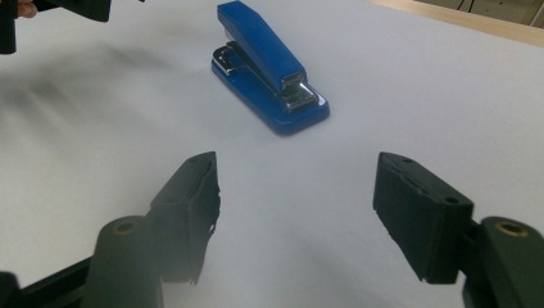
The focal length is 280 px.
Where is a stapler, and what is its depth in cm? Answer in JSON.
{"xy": [270, 68], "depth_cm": 20.9}
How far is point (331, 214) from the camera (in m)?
0.16
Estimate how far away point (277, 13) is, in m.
0.37
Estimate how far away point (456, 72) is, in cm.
25.3
